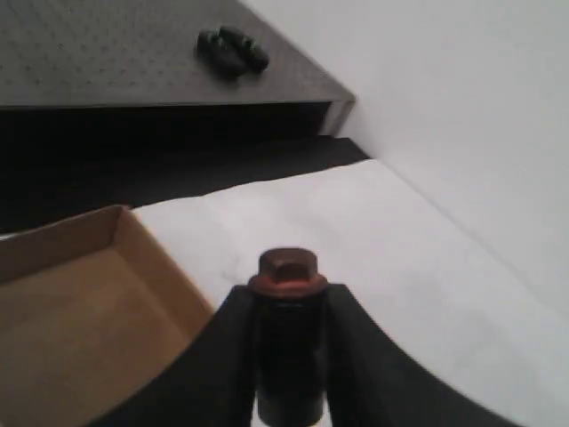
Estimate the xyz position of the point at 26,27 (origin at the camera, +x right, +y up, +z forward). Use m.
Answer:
(-0.305, 0.197, 0.522)

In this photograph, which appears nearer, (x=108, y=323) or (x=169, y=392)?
(x=169, y=392)

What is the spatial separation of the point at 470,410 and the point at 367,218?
55.4 centimetres

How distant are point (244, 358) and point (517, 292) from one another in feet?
2.041

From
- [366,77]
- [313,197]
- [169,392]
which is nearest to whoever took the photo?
[169,392]

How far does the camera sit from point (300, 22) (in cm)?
82.1

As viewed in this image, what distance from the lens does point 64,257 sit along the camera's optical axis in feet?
1.215

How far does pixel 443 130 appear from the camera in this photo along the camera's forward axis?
651 millimetres

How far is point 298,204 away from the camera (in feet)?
1.875

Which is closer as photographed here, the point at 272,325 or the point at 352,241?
the point at 272,325

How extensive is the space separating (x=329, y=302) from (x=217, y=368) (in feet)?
0.113

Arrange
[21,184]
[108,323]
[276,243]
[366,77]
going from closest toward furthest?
[108,323]
[21,184]
[276,243]
[366,77]

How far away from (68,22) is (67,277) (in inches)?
14.80

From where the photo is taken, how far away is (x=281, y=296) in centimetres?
10.2

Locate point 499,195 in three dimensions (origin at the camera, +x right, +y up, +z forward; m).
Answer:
(0.295, -0.001, 0.611)

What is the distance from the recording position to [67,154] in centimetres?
47.7

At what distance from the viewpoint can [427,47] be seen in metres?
0.648

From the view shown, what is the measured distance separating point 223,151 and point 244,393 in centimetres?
52.7

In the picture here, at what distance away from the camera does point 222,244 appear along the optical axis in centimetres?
46.0

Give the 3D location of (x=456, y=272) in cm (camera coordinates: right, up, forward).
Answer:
(22.9, -10.4, 59.1)

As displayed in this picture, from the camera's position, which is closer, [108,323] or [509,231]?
[108,323]

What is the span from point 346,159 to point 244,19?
0.386 metres

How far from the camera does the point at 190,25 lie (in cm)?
74.9
